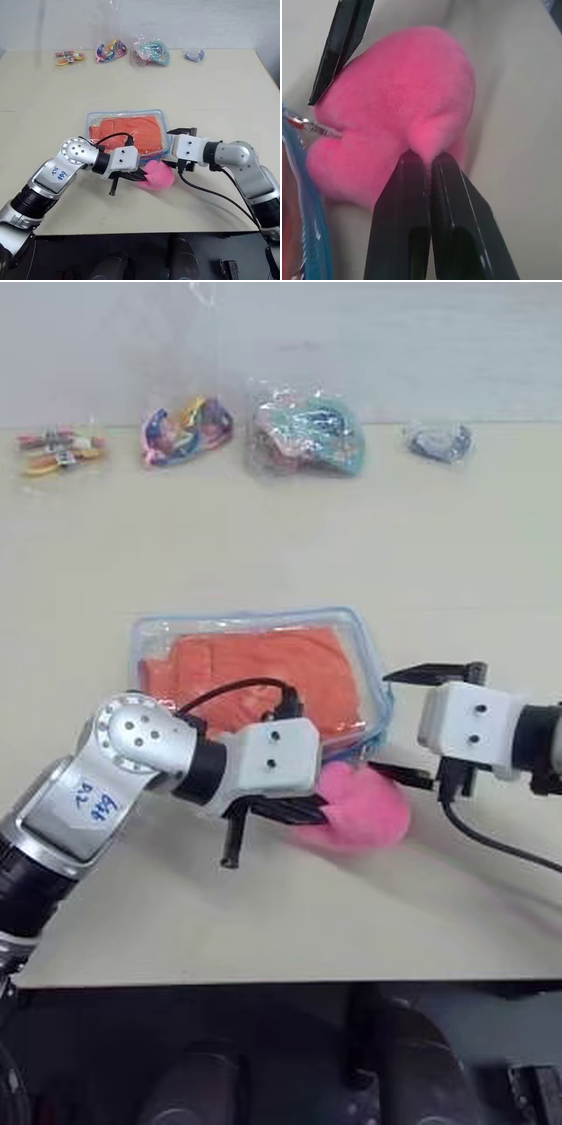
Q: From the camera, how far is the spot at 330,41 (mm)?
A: 114 mm
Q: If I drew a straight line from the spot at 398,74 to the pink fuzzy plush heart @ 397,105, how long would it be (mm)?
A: 14 mm
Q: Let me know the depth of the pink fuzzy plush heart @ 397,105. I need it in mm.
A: 95 mm
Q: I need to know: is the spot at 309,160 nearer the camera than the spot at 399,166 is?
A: no
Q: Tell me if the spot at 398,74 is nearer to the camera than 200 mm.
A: yes
